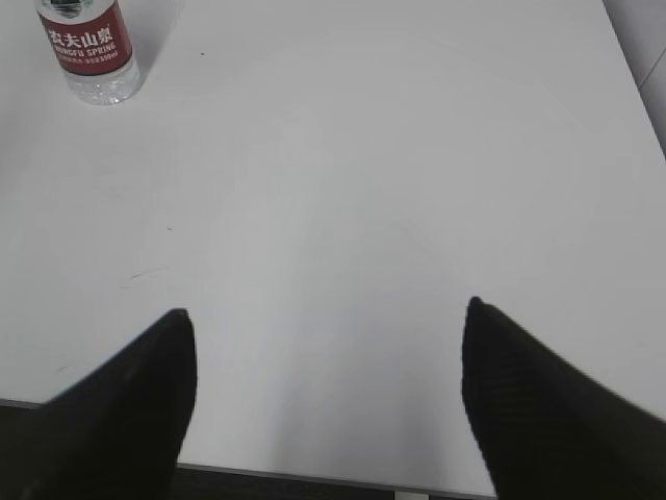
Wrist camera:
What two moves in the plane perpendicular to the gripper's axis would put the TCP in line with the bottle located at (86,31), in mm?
186 millimeters to the left, then 48 millimeters up.
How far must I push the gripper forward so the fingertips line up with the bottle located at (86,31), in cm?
34.1 centimeters.
